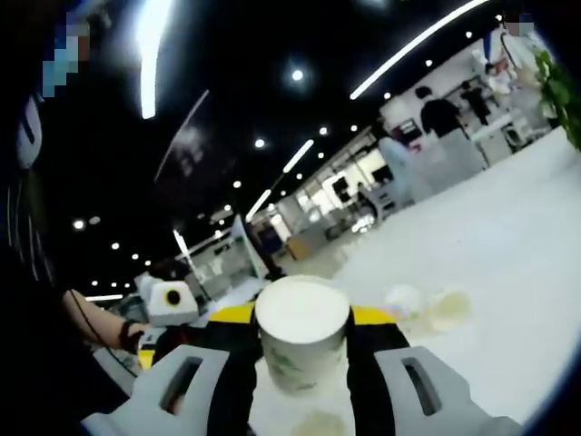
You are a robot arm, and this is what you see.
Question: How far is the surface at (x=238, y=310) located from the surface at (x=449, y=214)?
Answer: Around 29.2 in

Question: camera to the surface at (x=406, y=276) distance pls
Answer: Around 16.9 in

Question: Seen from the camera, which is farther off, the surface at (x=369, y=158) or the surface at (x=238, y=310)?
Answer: The surface at (x=369, y=158)

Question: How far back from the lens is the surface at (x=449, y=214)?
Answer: Around 21.7 in

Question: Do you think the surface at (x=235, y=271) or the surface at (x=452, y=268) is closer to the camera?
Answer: The surface at (x=452, y=268)

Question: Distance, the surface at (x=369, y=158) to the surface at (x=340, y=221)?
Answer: Around 76.9 in

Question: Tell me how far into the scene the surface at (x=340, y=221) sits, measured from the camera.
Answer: Around 203.2 in

